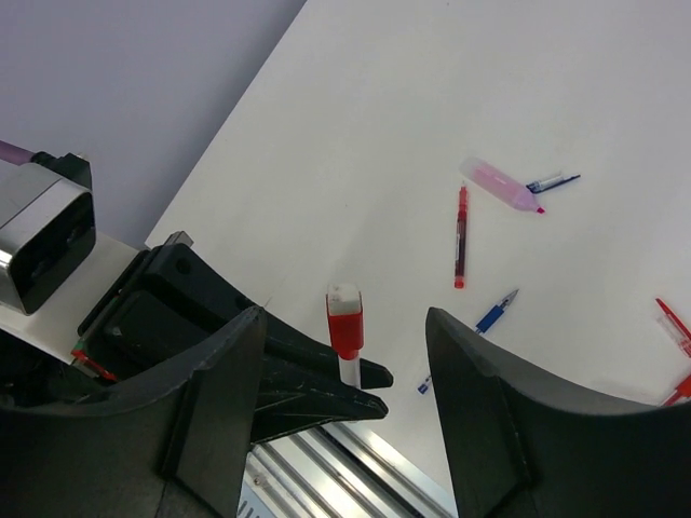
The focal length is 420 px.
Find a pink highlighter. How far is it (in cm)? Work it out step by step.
Position in the image: (476, 169)
Edges: (463, 161), (543, 212)
Apparent size = √((543 − 463)² + (212 − 161)²) = 95 px
Real size ≈ 10.5 cm
Depth = focal length × real size / apparent size = 420 × 10.5 / 95 = 46.4 cm
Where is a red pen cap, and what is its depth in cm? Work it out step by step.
Position in the image: (343, 299)
Edges: (329, 323), (362, 320)
Apparent size = √((362 − 329)² + (323 − 320)²) = 33 px
Real size ≈ 1.2 cm
Depth = focal length × real size / apparent size = 420 × 1.2 / 33 = 15.3 cm
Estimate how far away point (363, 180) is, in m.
0.53
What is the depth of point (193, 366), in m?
0.09
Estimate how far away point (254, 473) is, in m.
0.47
